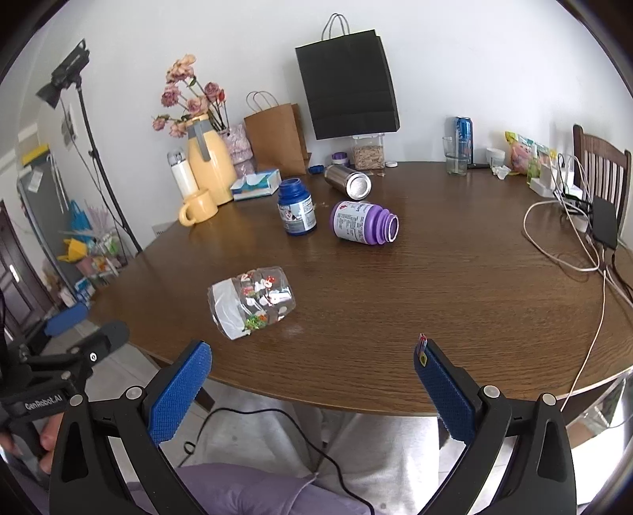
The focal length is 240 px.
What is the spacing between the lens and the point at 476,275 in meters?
0.279

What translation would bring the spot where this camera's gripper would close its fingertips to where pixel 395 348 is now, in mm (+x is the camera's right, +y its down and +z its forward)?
(83, 46, 102)

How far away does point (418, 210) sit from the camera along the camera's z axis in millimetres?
447

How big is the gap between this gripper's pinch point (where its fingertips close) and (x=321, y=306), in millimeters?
174

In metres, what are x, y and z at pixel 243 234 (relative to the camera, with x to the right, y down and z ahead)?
(-0.153, -0.074, 0.515)

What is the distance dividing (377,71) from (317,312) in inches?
24.98

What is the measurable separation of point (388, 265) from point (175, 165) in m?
0.674

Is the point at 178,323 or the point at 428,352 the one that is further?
the point at 178,323

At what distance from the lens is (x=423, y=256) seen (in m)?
0.336

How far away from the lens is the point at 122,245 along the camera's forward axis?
1479mm

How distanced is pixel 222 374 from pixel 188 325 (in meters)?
0.118

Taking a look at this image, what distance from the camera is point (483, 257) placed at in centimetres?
30.2

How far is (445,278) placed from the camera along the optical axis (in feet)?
0.952

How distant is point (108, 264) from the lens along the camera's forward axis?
1419 mm

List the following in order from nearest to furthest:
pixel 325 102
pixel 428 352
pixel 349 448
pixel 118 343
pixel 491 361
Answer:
pixel 428 352 → pixel 118 343 → pixel 491 361 → pixel 349 448 → pixel 325 102

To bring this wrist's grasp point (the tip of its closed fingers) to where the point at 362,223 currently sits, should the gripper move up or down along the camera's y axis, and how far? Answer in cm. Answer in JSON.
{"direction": "up", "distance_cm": 10.2}

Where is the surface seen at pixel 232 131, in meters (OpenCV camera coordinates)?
(-0.291, -0.486, 0.733)

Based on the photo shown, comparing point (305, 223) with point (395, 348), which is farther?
point (305, 223)

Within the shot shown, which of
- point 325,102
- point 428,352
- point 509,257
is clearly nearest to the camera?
point 428,352

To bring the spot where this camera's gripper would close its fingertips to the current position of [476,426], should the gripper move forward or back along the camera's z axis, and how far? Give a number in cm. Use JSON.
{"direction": "back", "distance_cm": 7.8}

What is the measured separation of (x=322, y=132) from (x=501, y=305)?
65.3cm

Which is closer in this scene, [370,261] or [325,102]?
[370,261]

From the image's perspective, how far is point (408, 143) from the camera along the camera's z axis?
702mm

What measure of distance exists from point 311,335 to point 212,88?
2.551ft

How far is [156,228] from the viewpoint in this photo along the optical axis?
1323mm

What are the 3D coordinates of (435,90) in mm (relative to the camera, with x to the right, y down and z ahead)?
(389, -565, 548)

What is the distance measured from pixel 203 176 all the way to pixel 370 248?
22.95 inches
